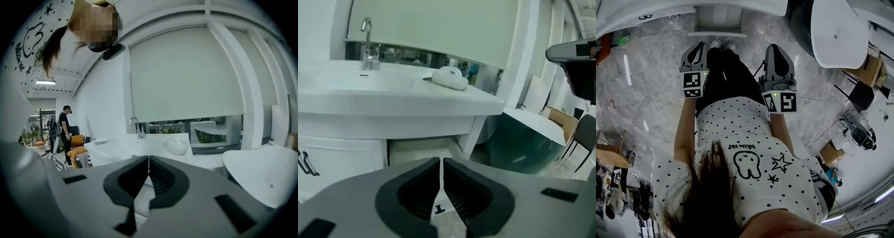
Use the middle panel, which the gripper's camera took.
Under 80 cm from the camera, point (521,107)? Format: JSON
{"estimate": false}
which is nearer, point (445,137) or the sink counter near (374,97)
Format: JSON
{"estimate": "sink counter near (374,97)"}
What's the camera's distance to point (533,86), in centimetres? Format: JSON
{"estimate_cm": 170.7}
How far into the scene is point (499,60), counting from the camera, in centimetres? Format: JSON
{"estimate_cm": 104.3}
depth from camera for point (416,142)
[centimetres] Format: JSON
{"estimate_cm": 44.3}
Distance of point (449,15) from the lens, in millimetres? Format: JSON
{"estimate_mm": 641}
